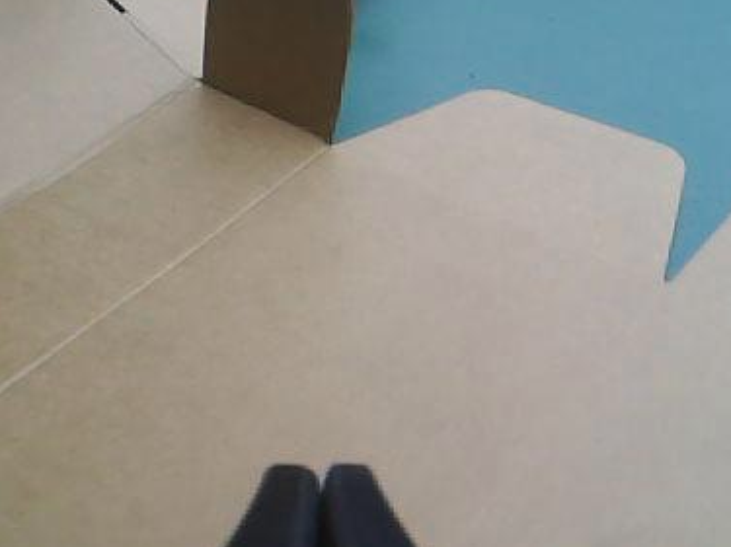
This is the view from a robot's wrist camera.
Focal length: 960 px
the spot at pixel column 470, row 240 distance from lens (cm) = 43
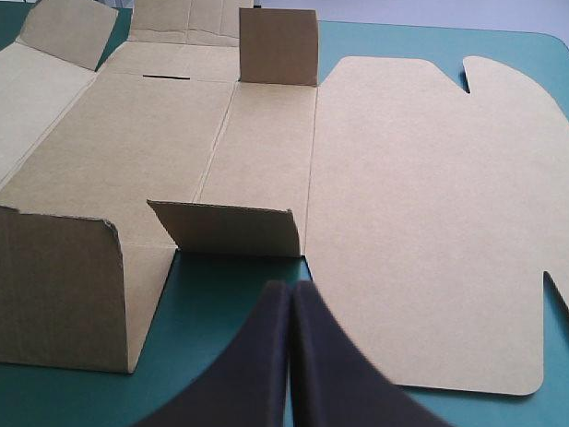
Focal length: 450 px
the spot at pixel column 53, row 36 distance from lens (cm) = 52
